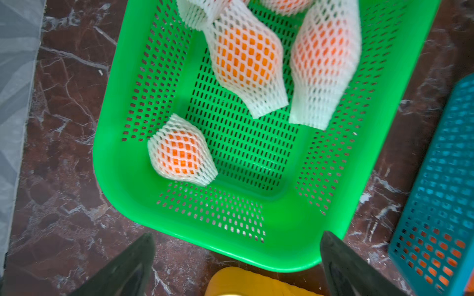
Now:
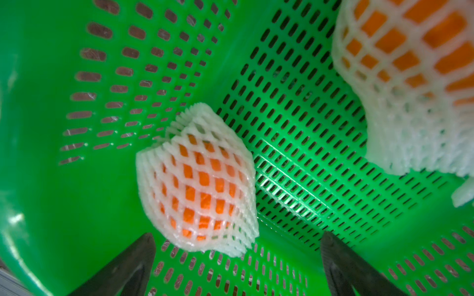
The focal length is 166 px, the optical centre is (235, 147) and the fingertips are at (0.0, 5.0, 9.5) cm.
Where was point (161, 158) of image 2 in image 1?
[156, 139]
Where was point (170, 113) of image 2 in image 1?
[161, 119]
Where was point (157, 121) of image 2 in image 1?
[156, 125]
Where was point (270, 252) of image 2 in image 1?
[234, 194]
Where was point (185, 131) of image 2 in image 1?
[163, 127]
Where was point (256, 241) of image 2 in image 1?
[223, 189]
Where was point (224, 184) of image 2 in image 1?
[183, 144]
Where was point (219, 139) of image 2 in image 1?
[179, 127]
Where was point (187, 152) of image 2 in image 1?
[165, 134]
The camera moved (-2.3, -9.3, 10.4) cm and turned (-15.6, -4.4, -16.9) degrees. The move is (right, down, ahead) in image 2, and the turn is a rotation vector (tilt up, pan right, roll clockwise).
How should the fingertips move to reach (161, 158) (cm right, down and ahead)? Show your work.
Match in image 1: (156, 139)
Lens distortion: small
Without the rotation = (156, 139) rotated by (15.6, 4.4, 16.9) degrees = (179, 71)
Shift in y = 71 - 158 = -87 px
Pixels from centre = 71 - 147 = -76 px
Depth = (focal length × move down - pixels from centre × move ahead) / shift = (166 × (-9.3) - (-76) × 10.4) / (-87) = (-1543.8 - (-790.4)) / (-87) = -753.4 / (-87) = 8.7 cm
Right of the camera = (x - centre x) × depth / focal length = (161 - 235) × 8.7 / 166 = -3.9 cm
Down from the camera = (y - centre y) × depth / focal length = (158 - 147) × 8.7 / 166 = 0.6 cm
From the fingertips = (right, down, depth) - fingertips = (-3.9, 0.6, 8.7) - (0.0, 5.0, 9.5) = (-3.9, -4.4, -0.8) cm
Between the fingers? no
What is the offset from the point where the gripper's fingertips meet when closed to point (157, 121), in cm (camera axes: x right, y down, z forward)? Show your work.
Match in image 1: (156, 125)
Lens distortion: small
Without the rotation = (156, 125) rotated by (15.6, 4.4, 16.9) degrees = (181, 56)
Shift in y = 56 - 121 = -65 px
Pixels from centre = 56 - 147 = -91 px
Depth = (focal length × move down - pixels from centre × move ahead) / shift = (166 × (-9.3) - (-91) × 10.4) / (-65) = (-1543.8 - (-946.4)) / (-65) = -597.4 / (-65) = 9.2 cm
Right of the camera = (x - centre x) × depth / focal length = (157 - 235) × 9.2 / 166 = -4.3 cm
Down from the camera = (y - centre y) × depth / focal length = (121 - 147) × 9.2 / 166 = -1.4 cm
From the fingertips = (right, down, depth) - fingertips = (-4.3, -1.4, 9.2) - (0.0, 5.0, 9.5) = (-4.3, -6.4, -0.3) cm
Between the fingers? no
